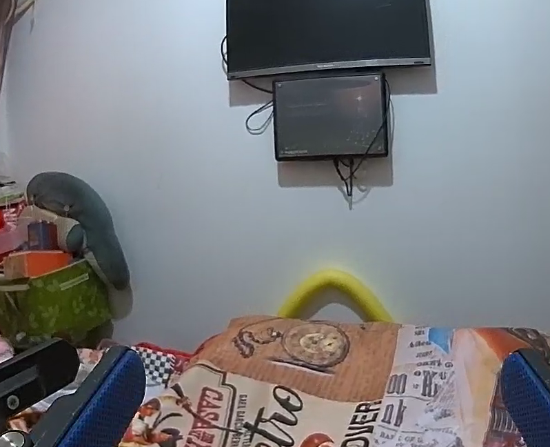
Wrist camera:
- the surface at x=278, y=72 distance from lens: 143 cm
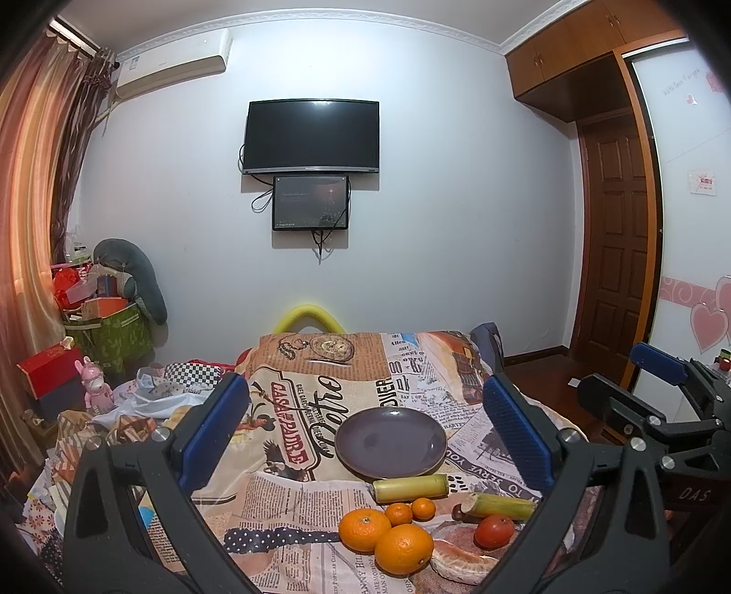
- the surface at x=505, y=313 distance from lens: 180 cm
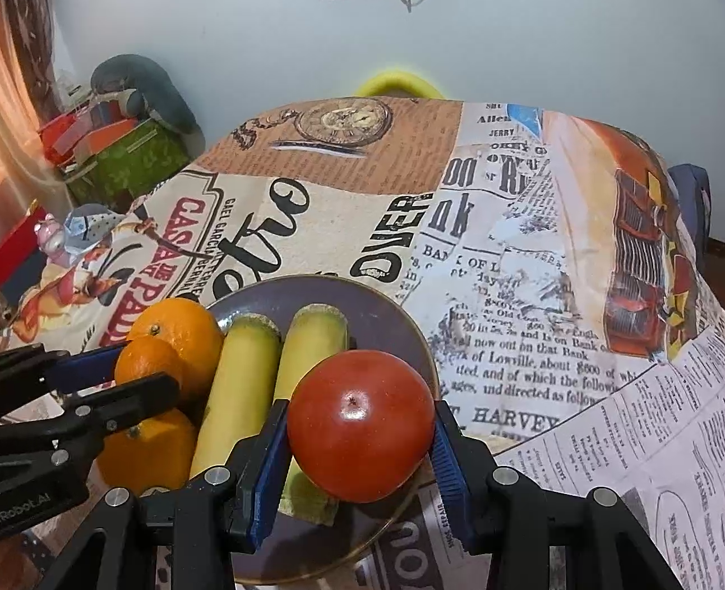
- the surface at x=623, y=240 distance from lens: 23 cm
